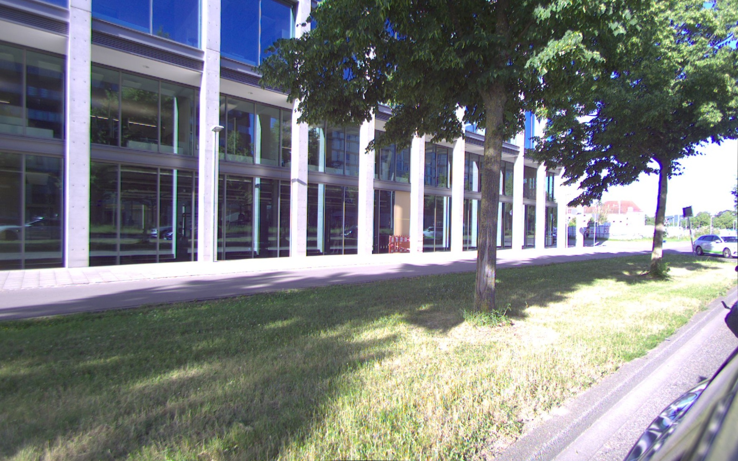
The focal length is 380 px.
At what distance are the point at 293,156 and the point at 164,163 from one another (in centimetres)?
486

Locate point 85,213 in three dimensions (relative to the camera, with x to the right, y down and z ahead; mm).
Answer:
(-9376, -397, 12838)

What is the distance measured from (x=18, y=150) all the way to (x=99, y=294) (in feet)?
24.9

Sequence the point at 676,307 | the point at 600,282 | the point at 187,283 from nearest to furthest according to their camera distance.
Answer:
the point at 676,307 < the point at 187,283 < the point at 600,282

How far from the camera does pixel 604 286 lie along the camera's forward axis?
9.59 meters

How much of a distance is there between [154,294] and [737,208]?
171 ft

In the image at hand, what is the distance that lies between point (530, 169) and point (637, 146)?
19.5m

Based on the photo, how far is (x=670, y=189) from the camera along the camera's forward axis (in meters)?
12.3

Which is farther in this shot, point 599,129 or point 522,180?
point 522,180

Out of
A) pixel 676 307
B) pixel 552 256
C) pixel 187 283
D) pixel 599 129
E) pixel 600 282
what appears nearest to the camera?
pixel 676 307

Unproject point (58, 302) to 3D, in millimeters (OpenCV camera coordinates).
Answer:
(-5509, 1327, 6869)

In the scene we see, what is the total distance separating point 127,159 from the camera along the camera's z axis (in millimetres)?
13447

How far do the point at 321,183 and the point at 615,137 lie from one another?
44.6ft

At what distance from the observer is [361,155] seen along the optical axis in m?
18.5

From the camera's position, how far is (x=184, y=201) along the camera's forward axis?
53.4 ft

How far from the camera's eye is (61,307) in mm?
6531

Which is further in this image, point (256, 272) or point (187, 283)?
point (256, 272)

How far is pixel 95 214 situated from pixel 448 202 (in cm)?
1945

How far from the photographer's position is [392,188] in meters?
22.1

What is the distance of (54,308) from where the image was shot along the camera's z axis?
645 centimetres

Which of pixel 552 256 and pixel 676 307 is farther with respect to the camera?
pixel 552 256

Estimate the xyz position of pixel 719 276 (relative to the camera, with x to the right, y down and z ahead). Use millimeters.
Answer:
(10667, 1449, 11440)

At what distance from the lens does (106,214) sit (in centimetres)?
1324
